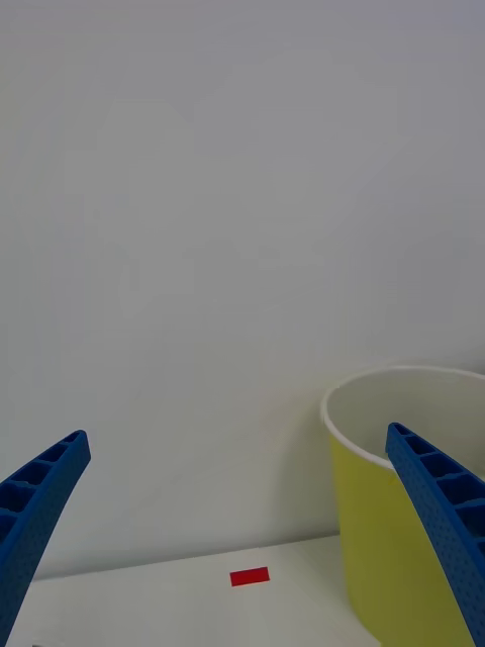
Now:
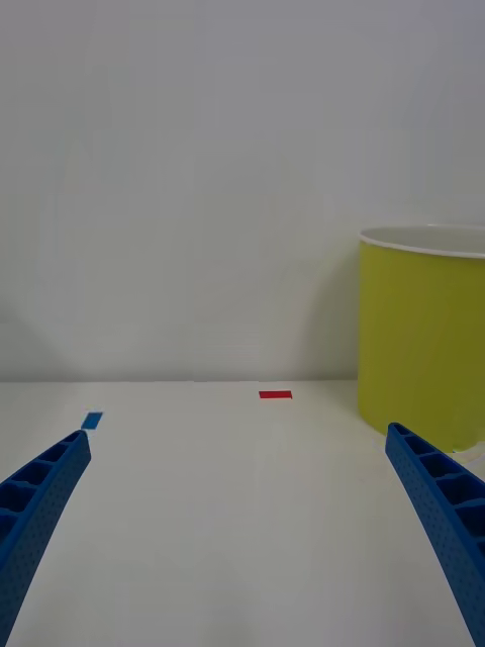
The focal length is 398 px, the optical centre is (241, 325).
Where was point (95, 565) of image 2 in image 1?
out of view
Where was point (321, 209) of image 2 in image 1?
[276, 365]
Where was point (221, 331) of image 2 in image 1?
[178, 505]
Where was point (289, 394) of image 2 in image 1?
[265, 574]
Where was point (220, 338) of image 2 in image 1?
[178, 512]
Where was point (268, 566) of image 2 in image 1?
out of view
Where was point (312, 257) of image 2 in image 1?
[273, 414]
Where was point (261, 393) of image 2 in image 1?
[234, 576]
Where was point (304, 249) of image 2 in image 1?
[262, 407]
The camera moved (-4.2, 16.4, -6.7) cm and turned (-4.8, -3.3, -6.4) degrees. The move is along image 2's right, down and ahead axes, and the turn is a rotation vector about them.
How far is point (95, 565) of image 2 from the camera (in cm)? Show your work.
Same point in image 1: out of view, so can't triangulate
Depth by eye ~ 31.4 cm
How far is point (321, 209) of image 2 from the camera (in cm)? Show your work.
Same point in image 1: (276, 365)
Lens distortion: small
Without the rotation = (276, 365) rotated by (4.8, 3.3, 6.4) degrees = (296, 337)
Disparity in y = 337 - 209 = 128 px
Pixels from centre = 337 - 325 = 12 px
Depth = (focal length * move down - pixels from centre * move ahead) / disparity = (398 * 16.4 - 12 * (-6.7)) / 128 = (6527.2 - (-80.4)) / 128 = 6607.6 / 128 = 51.6 cm
